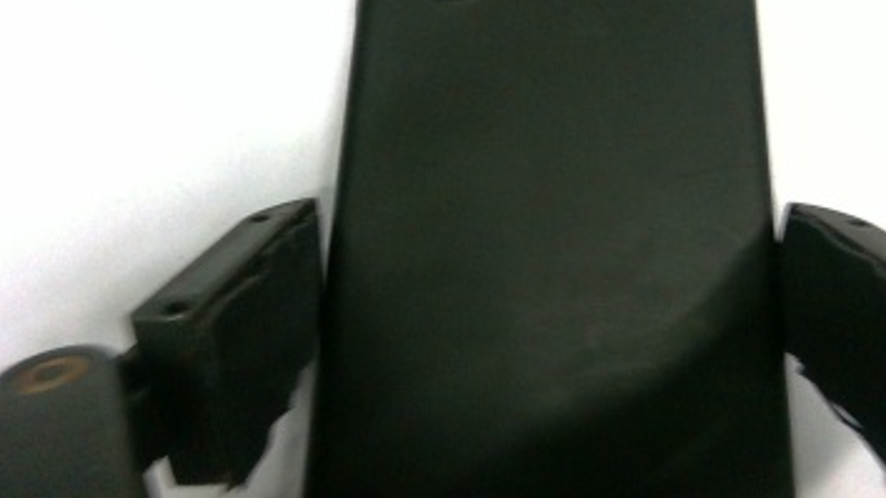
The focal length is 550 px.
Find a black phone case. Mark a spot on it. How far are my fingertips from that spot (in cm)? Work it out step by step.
Where the fingertips would meet: at (544, 249), depth: about 11.4 cm
Black phone case: at (551, 374), depth: about 8.6 cm
Ahead = object depth - fingertip depth = 8.6 - 11.4 = -2.8 cm
Right of the fingertips: about -0.1 cm
Down from the fingertips: about 1.8 cm
Straight-line distance = sqrt(ahead^2 + right^2 + down^2) = sqrt((-2.8)^2 + (-0.1)^2 + 1.8^2) = 3.3 cm
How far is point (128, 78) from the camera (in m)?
0.115
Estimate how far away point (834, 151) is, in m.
0.119
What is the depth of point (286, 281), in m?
0.080
